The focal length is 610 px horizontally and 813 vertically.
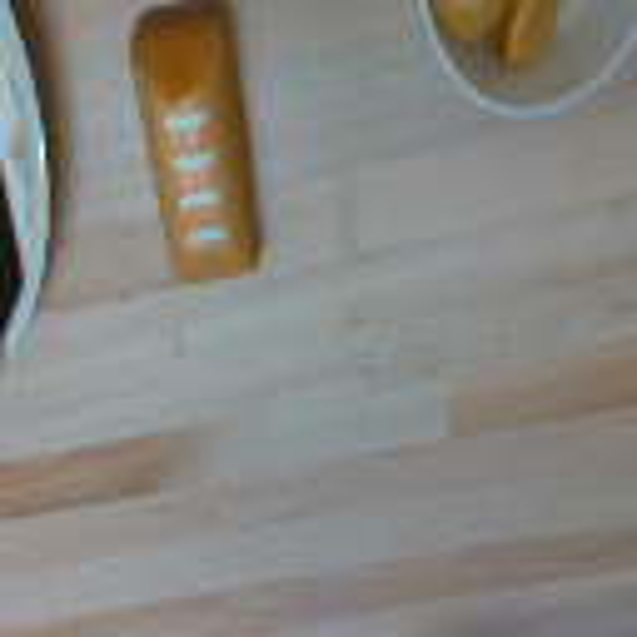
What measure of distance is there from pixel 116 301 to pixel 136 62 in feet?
0.368

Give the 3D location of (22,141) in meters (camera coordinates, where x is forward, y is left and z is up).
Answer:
(0.323, 0.154, 0.068)

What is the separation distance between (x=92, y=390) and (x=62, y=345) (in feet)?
0.091

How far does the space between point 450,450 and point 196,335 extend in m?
0.174

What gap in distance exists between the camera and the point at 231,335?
0.376 metres

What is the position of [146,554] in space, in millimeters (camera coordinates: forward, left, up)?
(433, 121, -125)

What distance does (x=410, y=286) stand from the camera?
1.200 feet

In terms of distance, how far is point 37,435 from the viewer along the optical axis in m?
0.399

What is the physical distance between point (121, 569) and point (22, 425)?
0.105 metres

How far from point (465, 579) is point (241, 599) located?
162 mm

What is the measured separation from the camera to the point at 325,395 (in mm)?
391

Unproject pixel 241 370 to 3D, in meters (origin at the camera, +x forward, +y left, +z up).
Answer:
(0.384, 0.049, -0.025)

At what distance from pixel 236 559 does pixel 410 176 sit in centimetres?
23.6

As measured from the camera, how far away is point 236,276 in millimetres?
345

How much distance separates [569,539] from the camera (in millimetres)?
433

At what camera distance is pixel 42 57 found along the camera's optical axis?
1.054ft

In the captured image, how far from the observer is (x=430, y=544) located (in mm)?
433

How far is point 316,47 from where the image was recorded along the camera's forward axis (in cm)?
32.1
